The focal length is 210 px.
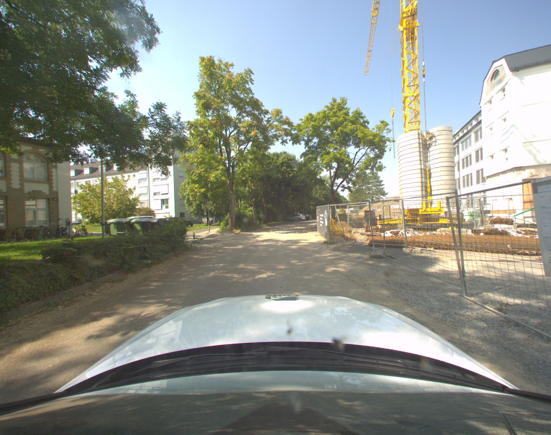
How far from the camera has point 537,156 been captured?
918 inches

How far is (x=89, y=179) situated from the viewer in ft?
171

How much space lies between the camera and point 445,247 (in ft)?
26.9

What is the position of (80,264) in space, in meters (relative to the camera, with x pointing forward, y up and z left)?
(4.28, -0.99, 4.14)

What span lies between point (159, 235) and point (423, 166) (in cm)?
1519

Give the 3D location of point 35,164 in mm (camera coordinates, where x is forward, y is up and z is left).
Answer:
(16275, 4039, 19248)

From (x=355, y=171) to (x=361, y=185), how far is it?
5976 cm

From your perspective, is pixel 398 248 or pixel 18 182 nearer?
pixel 398 248

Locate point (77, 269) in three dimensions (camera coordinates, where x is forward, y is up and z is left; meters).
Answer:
(4.13, -1.05, 4.03)

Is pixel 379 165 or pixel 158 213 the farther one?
pixel 158 213

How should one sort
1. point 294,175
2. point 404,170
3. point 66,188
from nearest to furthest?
point 404,170 < point 66,188 < point 294,175

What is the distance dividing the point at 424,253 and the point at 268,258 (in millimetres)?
5662

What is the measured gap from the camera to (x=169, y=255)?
767 centimetres

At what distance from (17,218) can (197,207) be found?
58.3 feet

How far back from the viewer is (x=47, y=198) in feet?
54.5

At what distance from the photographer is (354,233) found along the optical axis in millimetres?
13877

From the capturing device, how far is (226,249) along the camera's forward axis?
9496 millimetres

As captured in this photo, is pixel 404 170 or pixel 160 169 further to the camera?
pixel 404 170

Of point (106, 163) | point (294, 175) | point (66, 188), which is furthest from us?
point (294, 175)

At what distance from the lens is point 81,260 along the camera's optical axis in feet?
14.0

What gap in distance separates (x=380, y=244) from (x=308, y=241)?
11.8 feet

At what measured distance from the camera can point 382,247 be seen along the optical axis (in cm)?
904

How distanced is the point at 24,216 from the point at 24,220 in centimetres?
30
